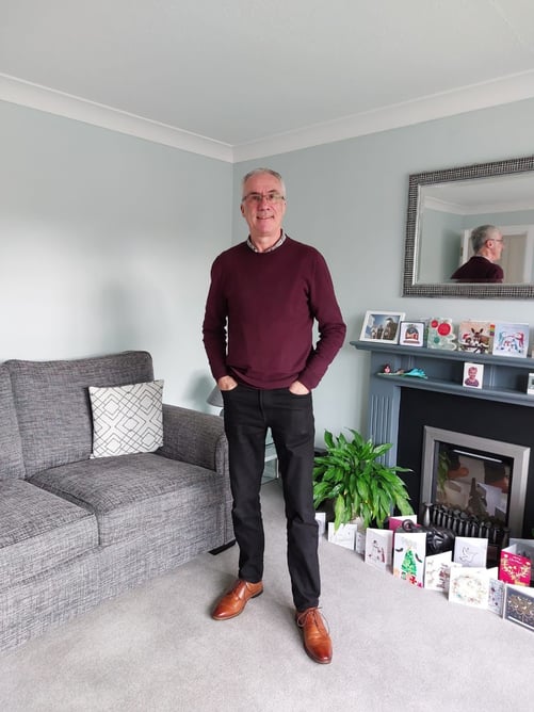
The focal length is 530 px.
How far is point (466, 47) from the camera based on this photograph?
2.18 m

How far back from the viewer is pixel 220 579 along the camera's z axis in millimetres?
2371

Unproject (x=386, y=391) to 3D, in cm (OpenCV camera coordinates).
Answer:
(67, 20, 297)

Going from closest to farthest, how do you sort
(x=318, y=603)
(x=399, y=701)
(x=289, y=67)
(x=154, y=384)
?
(x=399, y=701)
(x=318, y=603)
(x=289, y=67)
(x=154, y=384)

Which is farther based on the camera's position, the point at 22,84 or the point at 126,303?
the point at 126,303

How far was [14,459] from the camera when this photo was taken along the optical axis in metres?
2.41

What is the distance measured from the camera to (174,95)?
9.07 ft

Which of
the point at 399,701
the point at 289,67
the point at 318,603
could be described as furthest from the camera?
the point at 289,67

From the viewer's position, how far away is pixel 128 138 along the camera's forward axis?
3174mm

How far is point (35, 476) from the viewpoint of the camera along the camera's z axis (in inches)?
97.1

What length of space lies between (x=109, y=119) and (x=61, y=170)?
0.43 metres

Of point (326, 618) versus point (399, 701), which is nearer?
point (399, 701)

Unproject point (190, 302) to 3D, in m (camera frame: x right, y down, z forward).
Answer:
(-0.52, -0.37, 3.65)

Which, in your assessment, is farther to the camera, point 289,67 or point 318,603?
point 289,67

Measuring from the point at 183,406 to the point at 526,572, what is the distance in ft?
7.47

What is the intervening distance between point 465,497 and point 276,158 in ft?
7.82

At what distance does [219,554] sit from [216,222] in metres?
2.24

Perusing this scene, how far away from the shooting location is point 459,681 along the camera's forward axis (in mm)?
1787

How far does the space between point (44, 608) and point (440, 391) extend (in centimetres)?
203

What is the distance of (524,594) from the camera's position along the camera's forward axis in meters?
2.10

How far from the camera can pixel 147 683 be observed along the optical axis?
1.74 m

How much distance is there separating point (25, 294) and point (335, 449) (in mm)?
1831

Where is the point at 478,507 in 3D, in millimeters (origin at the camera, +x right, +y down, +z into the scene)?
(1110, 799, 2809)
